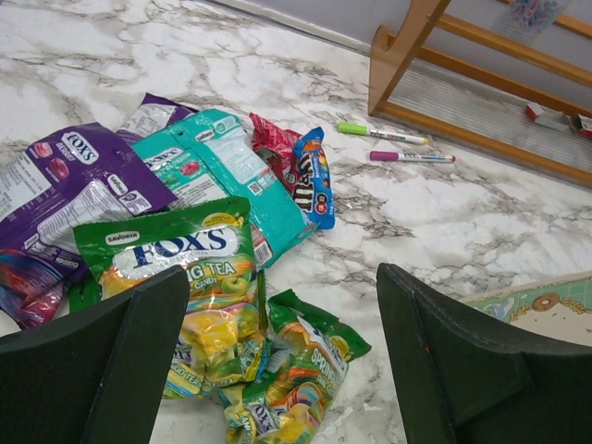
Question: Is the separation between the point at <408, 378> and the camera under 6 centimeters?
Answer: No.

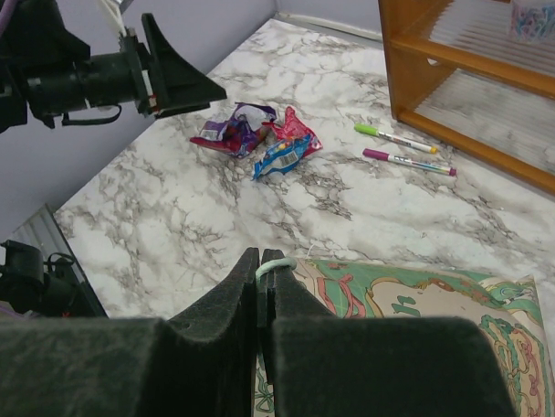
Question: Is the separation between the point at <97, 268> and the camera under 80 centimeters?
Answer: Yes.

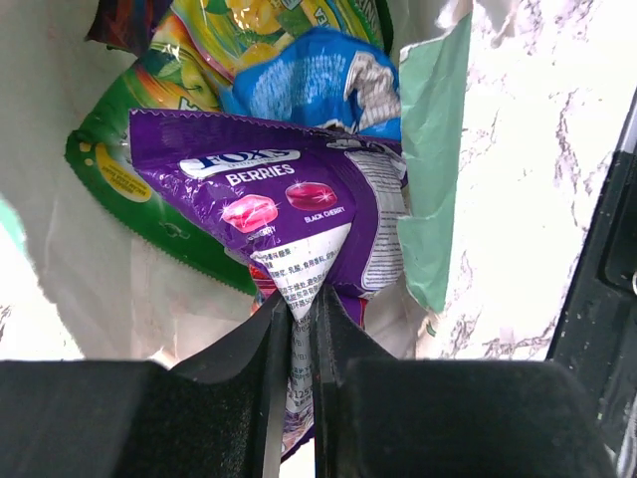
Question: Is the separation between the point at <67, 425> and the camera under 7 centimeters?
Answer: Yes.

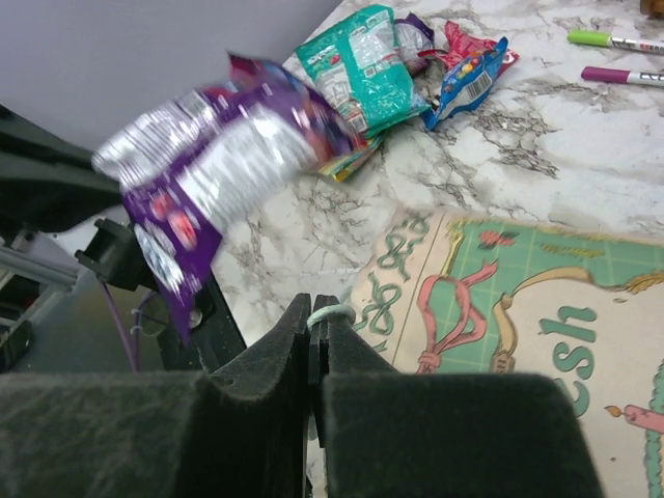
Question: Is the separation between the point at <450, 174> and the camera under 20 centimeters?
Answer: No.

